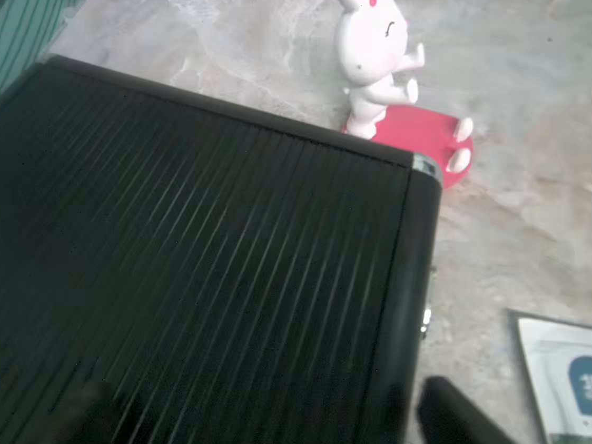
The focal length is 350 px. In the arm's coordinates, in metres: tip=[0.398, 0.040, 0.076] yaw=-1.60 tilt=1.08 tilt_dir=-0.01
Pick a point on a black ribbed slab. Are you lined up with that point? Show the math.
Black ribbed slab: at (147, 277)
Going straight down, the gripper lands at: (265, 394)
Offset right in the picture: about -0.041 m
Offset up in the picture: about 0.035 m
Picture right, in the arm's axes = (cos(yaw), sin(yaw)) = (cos(-1.60), sin(-1.60)) = (-0.029, -1.000)
Picture up, in the arm's axes = (-sin(yaw), cos(yaw)) = (1.000, -0.029)
Move = offset right * picture right + offset up * picture up = -0.041 * (-0.029, -1.000) + 0.035 * (1.000, -0.029) = (0.036, 0.040) m
New position = tip + move = (0.398, 0.040) + (0.036, 0.040) = (0.434, 0.080) m
Distance to move = sqrt(0.036^2 + 0.040^2) = 0.054 m
Lined up (within 0.02 m)? 0.054 >= 0.02, so no
